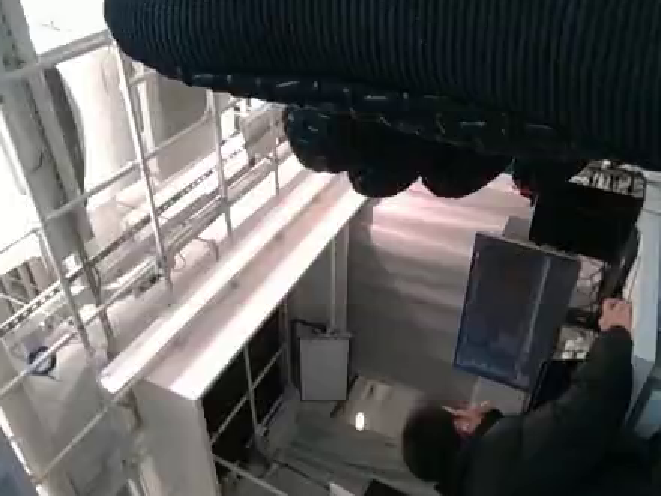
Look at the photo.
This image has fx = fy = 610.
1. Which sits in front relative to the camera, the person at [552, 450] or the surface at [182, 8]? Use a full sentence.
In the depth comparison of the person at [552, 450] and the surface at [182, 8], the closer one is the surface at [182, 8].
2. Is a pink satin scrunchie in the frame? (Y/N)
N
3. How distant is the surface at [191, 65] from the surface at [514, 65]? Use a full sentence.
The segment joining the surface at [514, 65] and the surface at [191, 65] has a length of 4.4 centimetres.
